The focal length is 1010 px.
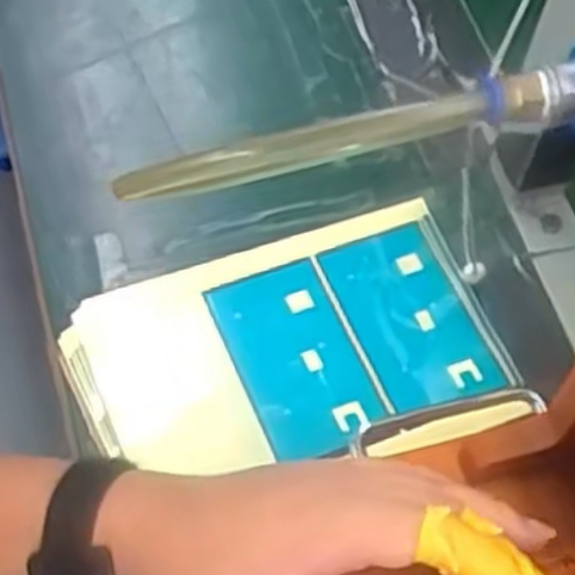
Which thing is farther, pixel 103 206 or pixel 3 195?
pixel 3 195

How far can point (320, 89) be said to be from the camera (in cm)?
71.2

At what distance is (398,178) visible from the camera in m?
0.68

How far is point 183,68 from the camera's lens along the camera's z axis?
72.5 centimetres

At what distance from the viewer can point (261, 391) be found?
1.908 feet

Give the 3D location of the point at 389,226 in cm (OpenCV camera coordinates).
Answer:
(6.4, -3.8, 63.8)

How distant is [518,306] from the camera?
65.1 cm

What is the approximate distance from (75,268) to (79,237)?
2.3cm

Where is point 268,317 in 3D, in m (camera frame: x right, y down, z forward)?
(-0.011, 0.018, 0.599)

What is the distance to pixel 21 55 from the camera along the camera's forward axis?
732mm

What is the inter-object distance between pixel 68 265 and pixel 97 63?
6.45 inches

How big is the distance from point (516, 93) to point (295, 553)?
0.17m

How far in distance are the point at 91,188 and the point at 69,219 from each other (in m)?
0.03

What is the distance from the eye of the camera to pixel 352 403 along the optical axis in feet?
1.88

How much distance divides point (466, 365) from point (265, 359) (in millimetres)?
117

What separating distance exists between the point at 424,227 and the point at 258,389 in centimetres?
14.9

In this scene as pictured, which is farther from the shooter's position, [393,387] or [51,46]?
[51,46]

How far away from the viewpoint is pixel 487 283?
652mm

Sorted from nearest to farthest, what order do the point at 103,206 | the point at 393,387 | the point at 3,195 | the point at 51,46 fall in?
the point at 393,387 → the point at 103,206 → the point at 51,46 → the point at 3,195

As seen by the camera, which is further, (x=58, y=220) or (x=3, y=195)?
(x=3, y=195)

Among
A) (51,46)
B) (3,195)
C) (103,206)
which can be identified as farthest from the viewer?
(3,195)

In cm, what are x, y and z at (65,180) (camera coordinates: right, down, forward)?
(-14.7, -7.0, 67.6)

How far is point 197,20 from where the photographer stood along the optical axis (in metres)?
0.74
